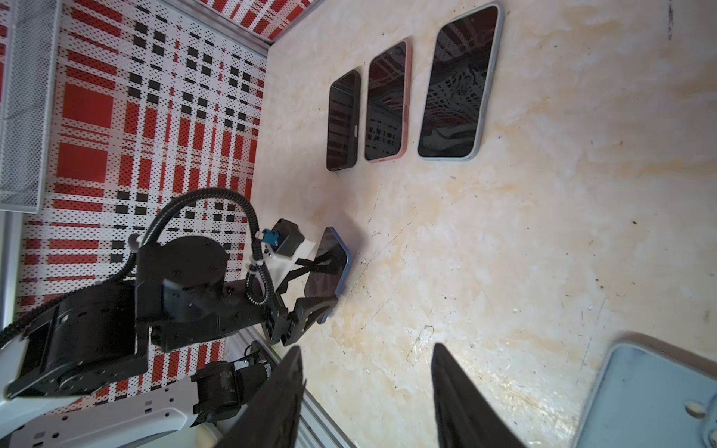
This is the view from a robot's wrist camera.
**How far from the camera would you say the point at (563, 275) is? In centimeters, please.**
20.8 cm

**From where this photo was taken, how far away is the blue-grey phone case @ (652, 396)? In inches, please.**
6.6 in

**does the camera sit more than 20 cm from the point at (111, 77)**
yep

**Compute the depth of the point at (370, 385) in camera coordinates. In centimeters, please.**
34.8 cm

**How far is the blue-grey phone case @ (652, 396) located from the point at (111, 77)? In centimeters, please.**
94.0 cm

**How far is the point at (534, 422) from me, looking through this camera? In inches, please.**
8.4 in

